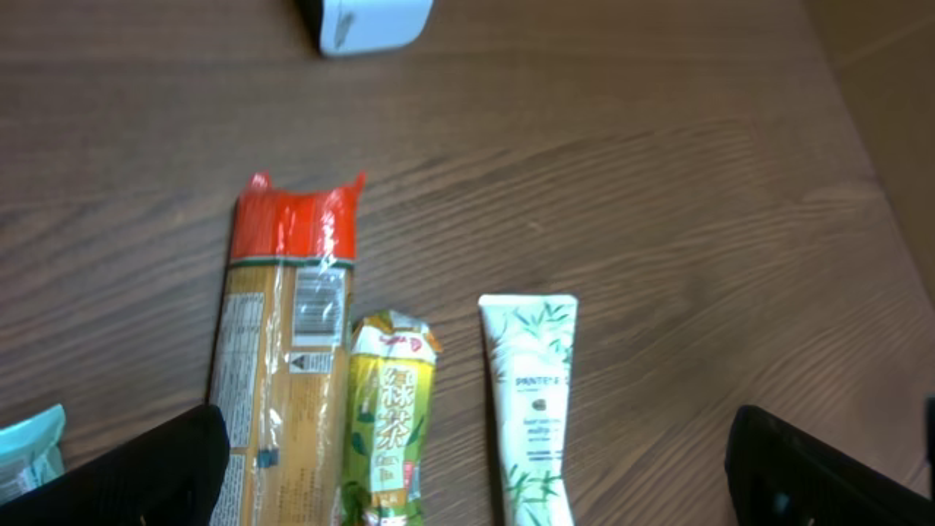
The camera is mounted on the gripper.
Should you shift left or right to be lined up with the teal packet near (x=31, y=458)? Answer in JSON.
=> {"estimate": "left"}
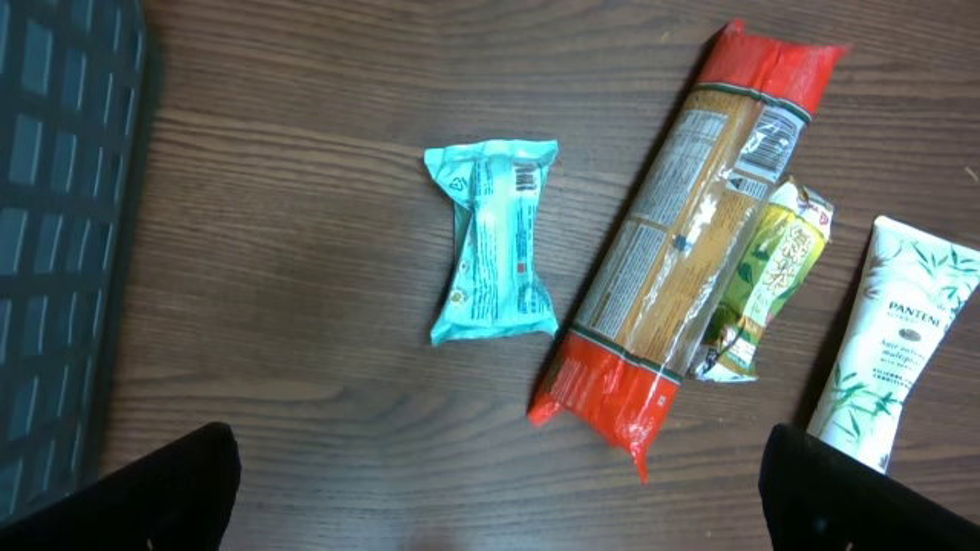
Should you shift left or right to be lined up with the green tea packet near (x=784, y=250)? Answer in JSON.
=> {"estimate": "right"}
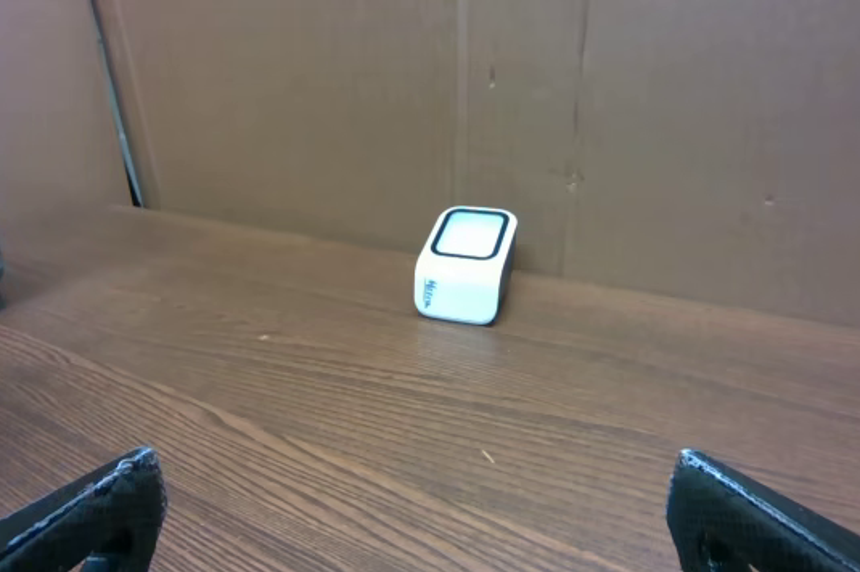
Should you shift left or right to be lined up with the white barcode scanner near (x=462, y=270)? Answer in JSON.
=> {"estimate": "right"}
